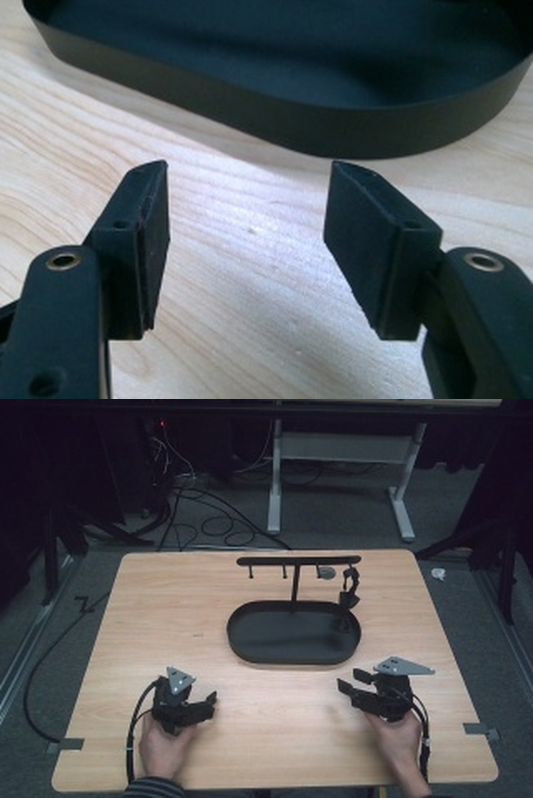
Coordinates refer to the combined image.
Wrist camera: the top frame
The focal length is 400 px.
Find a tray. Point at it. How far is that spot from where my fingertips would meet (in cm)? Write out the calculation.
Where the fingertips would meet: at (246, 202), depth ≈ 11.2 cm
Tray: at (268, 116), depth ≈ 16.3 cm
Ahead = object depth - fingertip depth = 16.3 - 11.2 = 5.1 cm
Right of the fingertips ≈ 1.3 cm
Down from the fingertips ≈ -3.2 cm
Straight-line distance = sqrt(ahead^2 + right^2 + down^2) = sqrt(5.1^2 + 1.3^2 + (-3.2)^2) = 6.2 cm
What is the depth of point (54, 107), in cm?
22.2
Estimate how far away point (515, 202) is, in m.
0.141
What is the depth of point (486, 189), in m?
0.146
